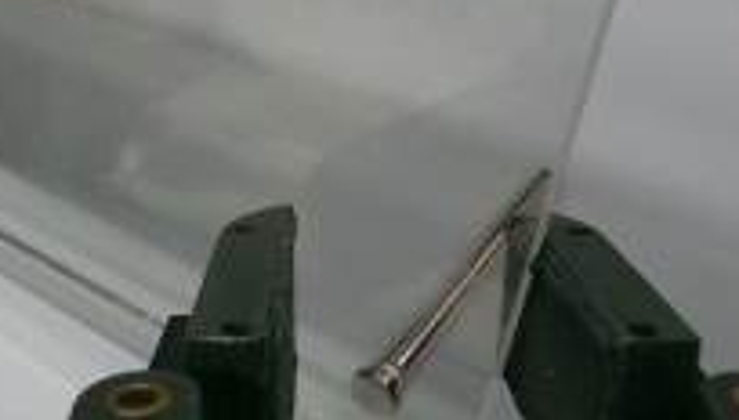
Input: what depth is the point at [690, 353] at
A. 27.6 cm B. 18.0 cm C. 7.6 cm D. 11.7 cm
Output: C. 7.6 cm
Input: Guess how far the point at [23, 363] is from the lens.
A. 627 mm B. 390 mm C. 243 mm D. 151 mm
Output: D. 151 mm
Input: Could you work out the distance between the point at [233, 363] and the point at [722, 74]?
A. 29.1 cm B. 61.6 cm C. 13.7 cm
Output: C. 13.7 cm
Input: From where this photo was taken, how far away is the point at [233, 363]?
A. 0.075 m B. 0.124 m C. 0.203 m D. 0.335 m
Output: A. 0.075 m
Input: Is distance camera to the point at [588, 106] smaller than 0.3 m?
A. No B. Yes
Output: B. Yes
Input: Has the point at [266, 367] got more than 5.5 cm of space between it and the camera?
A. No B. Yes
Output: B. Yes
